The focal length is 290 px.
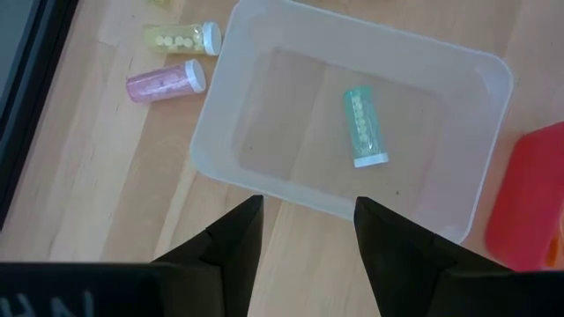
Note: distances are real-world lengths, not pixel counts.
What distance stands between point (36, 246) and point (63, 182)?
2.45 inches

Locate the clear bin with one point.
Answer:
(263, 114)

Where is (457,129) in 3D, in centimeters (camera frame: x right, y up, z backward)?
(13.8, 2.5, -22.5)

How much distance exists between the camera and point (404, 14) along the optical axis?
250mm

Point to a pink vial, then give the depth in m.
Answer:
(165, 79), 0.240 m

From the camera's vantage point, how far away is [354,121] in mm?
230

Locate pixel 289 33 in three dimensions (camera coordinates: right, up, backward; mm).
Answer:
(4, 104, -232)

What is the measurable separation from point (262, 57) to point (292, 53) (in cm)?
2.7

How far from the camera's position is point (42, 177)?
0.853ft

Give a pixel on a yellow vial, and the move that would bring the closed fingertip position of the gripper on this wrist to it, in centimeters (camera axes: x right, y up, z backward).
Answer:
[181,37], offset (-10.0, 12.7, -13.6)

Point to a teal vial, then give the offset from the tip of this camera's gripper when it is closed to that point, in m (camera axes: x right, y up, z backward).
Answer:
(365, 128), offset (0.054, 0.045, -0.116)

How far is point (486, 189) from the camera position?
23.9 centimetres

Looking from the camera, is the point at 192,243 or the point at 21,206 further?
the point at 21,206

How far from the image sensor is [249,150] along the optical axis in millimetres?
251

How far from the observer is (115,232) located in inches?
10.01

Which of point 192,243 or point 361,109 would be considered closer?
point 192,243

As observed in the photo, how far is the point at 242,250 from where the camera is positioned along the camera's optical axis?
76 mm

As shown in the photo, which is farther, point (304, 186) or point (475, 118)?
point (304, 186)

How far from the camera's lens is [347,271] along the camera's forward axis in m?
0.24

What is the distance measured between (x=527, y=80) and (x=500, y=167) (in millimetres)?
79

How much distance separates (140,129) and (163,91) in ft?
0.14
